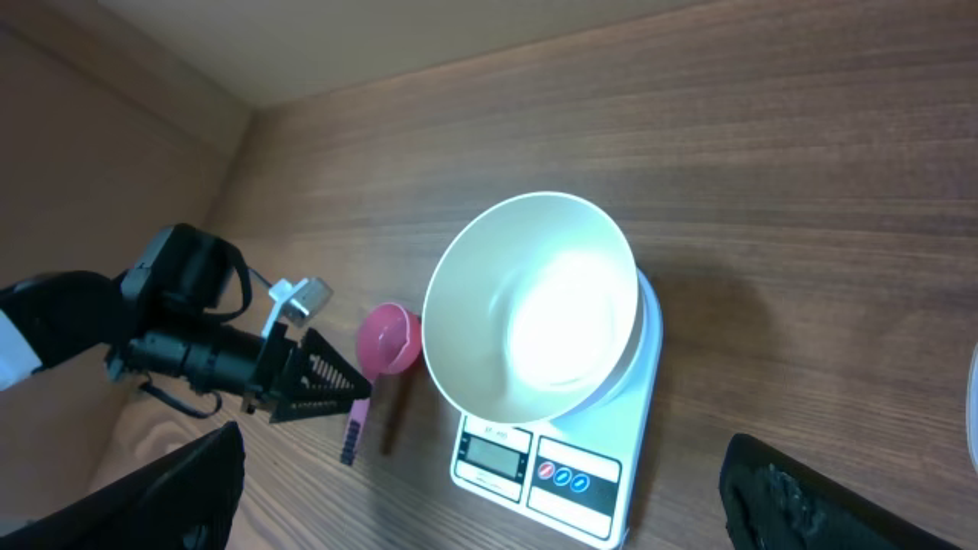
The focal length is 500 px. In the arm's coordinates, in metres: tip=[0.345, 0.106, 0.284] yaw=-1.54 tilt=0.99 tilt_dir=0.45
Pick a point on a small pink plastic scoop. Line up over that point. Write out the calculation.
Small pink plastic scoop: pixel (388, 335)
Going straight down, the gripper lands at: (722, 491)
Offset right in the picture ≈ -0.291 m
Offset up in the picture ≈ 0.151 m
Picture right, in the arm's axes = (cos(yaw), sin(yaw)) = (cos(-1.54), sin(-1.54)) = (0.031, -1.000)
Picture up, in the arm's axes = (-sin(yaw), cos(yaw)) = (1.000, 0.031)
Move = offset right × picture right + offset up × picture up = -0.291 × (0.031, -1.000) + 0.151 × (1.000, 0.031) = (0.142, 0.296) m
Target = tip + move = (0.345, 0.106) + (0.142, 0.296) = (0.487, 0.402) m
Length of the move = √(0.142² + 0.296²) = 0.328 m
Lined up before the move (within 0.02 m)? 0.328 ≥ 0.02, so no
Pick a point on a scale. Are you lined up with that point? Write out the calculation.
Scale: pixel (552, 468)
Going straight down, the gripper lands at: (722, 491)
Offset right in the picture ≈ -0.114 m
Offset up in the picture ≈ 0.018 m
Picture right, in the arm's axes = (cos(yaw), sin(yaw)) = (cos(-1.54), sin(-1.54)) = (0.031, -1.000)
Picture up, in the arm's axes = (-sin(yaw), cos(yaw)) = (1.000, 0.031)
Move = offset right × picture right + offset up × picture up = -0.114 × (0.031, -1.000) + 0.018 × (1.000, 0.031) = (0.014, 0.115) m
Target = tip + move = (0.345, 0.106) + (0.014, 0.115) = (0.359, 0.221) m
Length of the move = √(0.014² + 0.115²) = 0.116 m
Lined up (within 0.02 m)? 0.116 ≥ 0.02, so no
